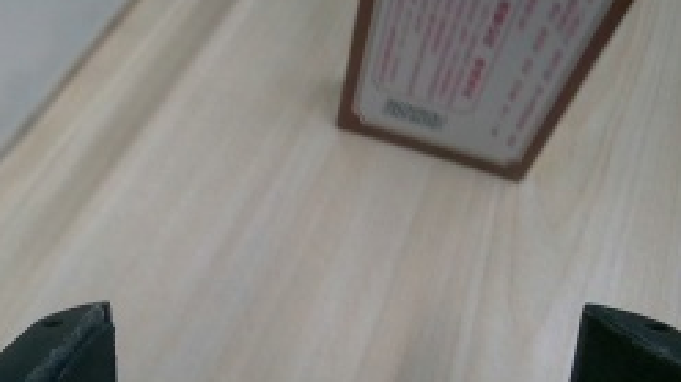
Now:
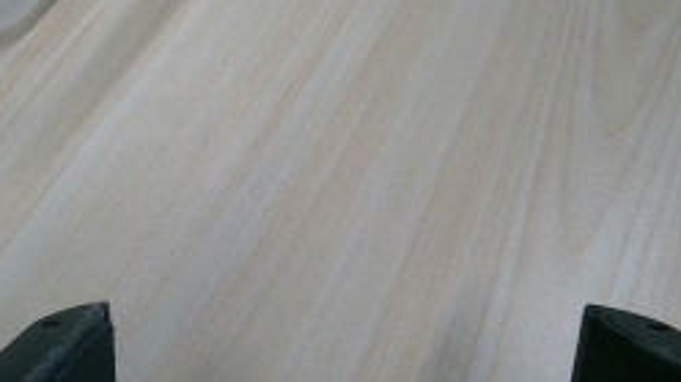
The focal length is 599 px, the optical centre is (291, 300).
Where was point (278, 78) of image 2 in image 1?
[241, 189]
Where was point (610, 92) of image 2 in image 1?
[552, 185]
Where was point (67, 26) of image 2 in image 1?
[43, 149]
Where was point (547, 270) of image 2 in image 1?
[498, 363]
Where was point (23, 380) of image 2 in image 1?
on the gripper
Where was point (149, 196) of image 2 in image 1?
[121, 310]
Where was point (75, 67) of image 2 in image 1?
[51, 188]
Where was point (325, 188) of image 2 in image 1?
[286, 294]
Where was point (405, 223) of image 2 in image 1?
[362, 325]
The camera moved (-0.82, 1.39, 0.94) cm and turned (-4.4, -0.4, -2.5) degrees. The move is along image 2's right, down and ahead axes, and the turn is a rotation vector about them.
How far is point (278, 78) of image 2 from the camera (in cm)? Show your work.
Match in image 1: (241, 189)
Lens distortion: small
Without the rotation = (241, 189) rotated by (4.4, 0.4, 2.5) degrees = (250, 139)
Disparity in y = 139 - 78 = 61 px
Pixels from centre = 139 - 300 = -161 px
Depth = (focal length × move down - pixels from centre × move ahead) / disparity = (599 × 1.39 - (-161) × 0.94) / 61 = (832.61 - (-151.34)) / 61 = 983.95 / 61 = 16.1 cm
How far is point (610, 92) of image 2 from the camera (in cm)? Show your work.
Match in image 1: (552, 185)
Lens distortion: small
Without the rotation = (552, 185) rotated by (4.4, 0.4, 2.5) degrees = (567, 148)
Disparity in y = 148 - 92 = 56 px
Pixels from centre = 148 - 300 = -152 px
Depth = (focal length × move down - pixels from centre × move ahead) / disparity = (599 × 1.39 - (-152) × 0.94) / 56 = (832.61 - (-142.88)) / 56 = 975.49 / 56 = 17.4 cm
